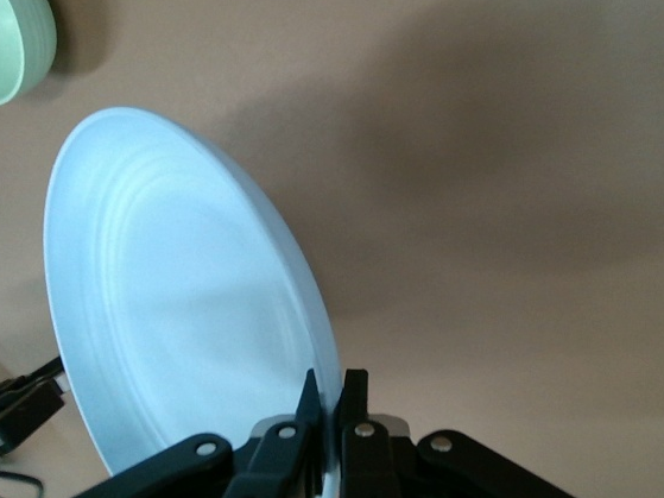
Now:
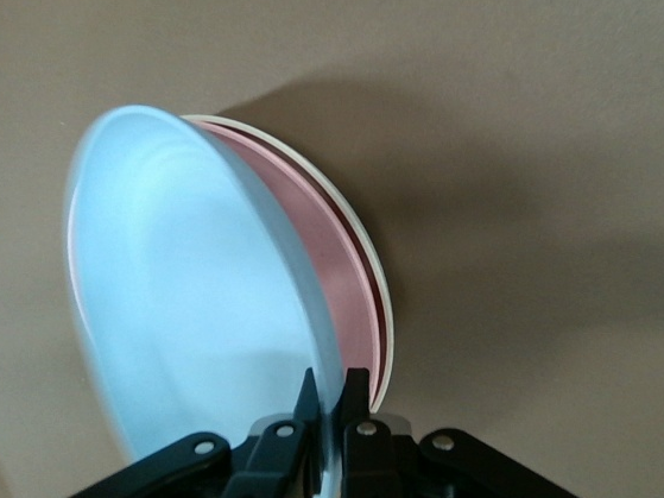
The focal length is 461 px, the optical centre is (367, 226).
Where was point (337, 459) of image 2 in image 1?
moved
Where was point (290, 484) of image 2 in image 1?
on the gripper
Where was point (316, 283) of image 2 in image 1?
moved
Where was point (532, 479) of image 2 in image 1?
on the gripper
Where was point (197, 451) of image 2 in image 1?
on the gripper
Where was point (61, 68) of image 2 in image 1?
hidden
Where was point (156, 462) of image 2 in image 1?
on the gripper
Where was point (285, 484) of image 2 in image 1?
on the gripper
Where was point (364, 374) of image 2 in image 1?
on the gripper
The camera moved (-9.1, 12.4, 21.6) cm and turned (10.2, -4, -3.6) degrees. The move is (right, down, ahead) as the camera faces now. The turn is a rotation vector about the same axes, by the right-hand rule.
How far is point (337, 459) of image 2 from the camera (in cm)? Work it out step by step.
Same point in image 1: it moved, so can't triangulate
Depth: about 12.8 cm
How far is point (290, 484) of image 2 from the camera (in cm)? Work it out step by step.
Same point in image 1: it moves with the camera, so can't triangulate
Depth: about 9.4 cm
